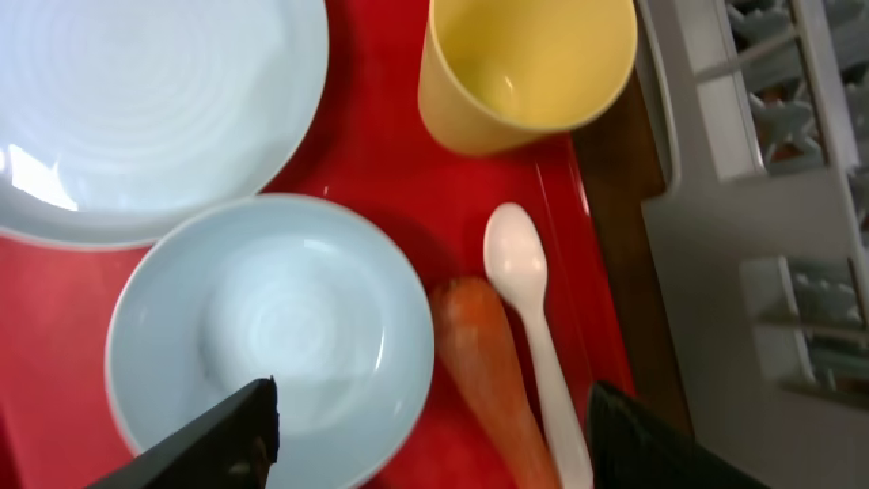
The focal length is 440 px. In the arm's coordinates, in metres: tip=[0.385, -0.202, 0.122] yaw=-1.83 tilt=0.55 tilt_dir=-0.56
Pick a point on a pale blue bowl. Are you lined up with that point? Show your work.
Pale blue bowl: at (276, 292)
Spot straight below the gripper: (388, 332)
Offset right in the image ≈ -0.052 m
Offset up in the image ≈ 0.018 m
Image right, in the arm's axes = (cos(yaw), sin(yaw)) = (cos(-1.83), sin(-1.83)) = (-0.256, -0.967)
Image up, in the arm's axes = (-sin(yaw), cos(yaw)) = (0.967, -0.256)
Move = offset right × image right + offset up × image up = -0.052 × (-0.256, -0.967) + 0.018 × (0.967, -0.256) = (0.031, 0.046) m
Target = tip + move = (0.385, -0.202) + (0.031, 0.046) = (0.416, -0.156) m
Length of the move = √(0.031² + 0.046²) = 0.055 m
Lined up (within 0.02 m)? 0.055 ≥ 0.02, so no
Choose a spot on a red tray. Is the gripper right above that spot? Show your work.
Red tray: at (370, 162)
Spot straight below the gripper: (388, 332)
Offset right in the image ≈ -0.010 m
Offset up in the image ≈ 0.083 m
Image right, in the arm's axes = (cos(yaw), sin(yaw)) = (cos(-1.83), sin(-1.83)) = (-0.256, -0.967)
Image up, in the arm's axes = (-sin(yaw), cos(yaw)) = (0.967, -0.256)
Move = offset right × image right + offset up × image up = -0.010 × (-0.256, -0.967) + 0.083 × (0.967, -0.256) = (0.083, -0.012) m
Target = tip + move = (0.385, -0.202) + (0.083, -0.012) = (0.468, -0.214) m
Length of the move = √(0.083² + (-0.012)²) = 0.084 m
Lined up (within 0.02 m)? 0.084 ≥ 0.02, so no
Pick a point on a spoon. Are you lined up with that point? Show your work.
Spoon: at (513, 257)
Spot straight below the gripper: (388, 332)
Offset right in the image ≈ 0.063 m
Offset up in the image ≈ 0.036 m
Image right, in the arm's axes = (cos(yaw), sin(yaw)) = (cos(-1.83), sin(-1.83)) = (-0.256, -0.967)
Image up, in the arm's axes = (-sin(yaw), cos(yaw)) = (0.967, -0.256)
Move = offset right × image right + offset up × image up = 0.063 × (-0.256, -0.967) + 0.036 × (0.967, -0.256) = (0.019, -0.070) m
Target = tip + move = (0.385, -0.202) + (0.019, -0.070) = (0.404, -0.272) m
Length of the move = √(0.019² + (-0.070)²) = 0.073 m
Lined up (within 0.02 m)? 0.073 ≥ 0.02, so no
